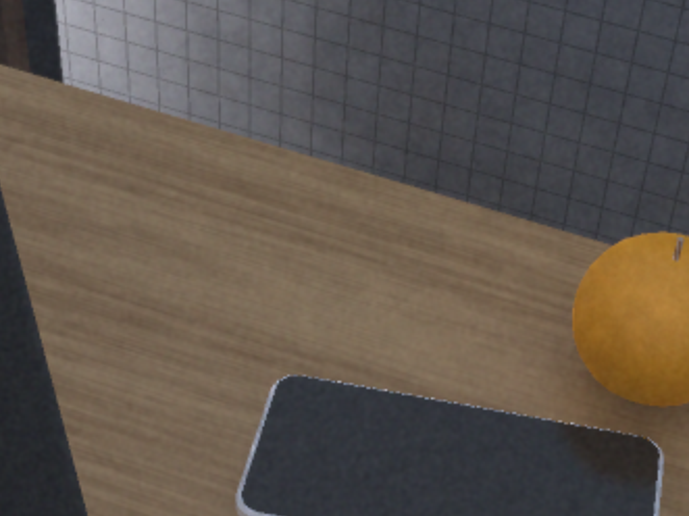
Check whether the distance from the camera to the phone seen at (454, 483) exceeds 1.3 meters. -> no
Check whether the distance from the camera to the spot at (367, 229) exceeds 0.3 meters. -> yes
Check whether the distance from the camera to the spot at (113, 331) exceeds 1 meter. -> no
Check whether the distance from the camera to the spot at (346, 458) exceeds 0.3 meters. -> yes
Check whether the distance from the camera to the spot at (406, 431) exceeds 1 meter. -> no
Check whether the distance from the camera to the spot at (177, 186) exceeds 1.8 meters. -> no
